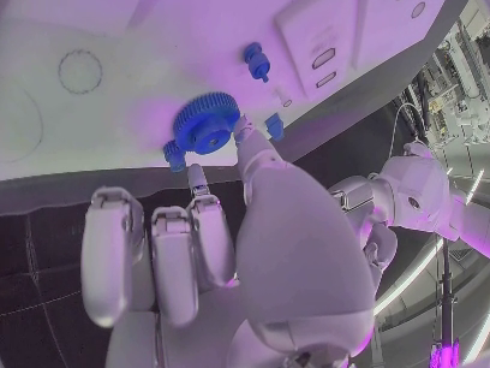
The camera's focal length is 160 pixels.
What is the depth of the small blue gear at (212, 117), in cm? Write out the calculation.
Physical span: about 5.5 cm
Edges: (181, 149), (232, 98)
Span in the image = sqrt((232 - 181)^2 + (149 - 98)^2) = 72 px
Distance = focal length * physical span / span in the image = 160 * 5.5 / 72 = 12.2 cm
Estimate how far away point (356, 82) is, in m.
0.191
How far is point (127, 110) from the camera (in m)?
0.083
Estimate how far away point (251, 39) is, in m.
0.085
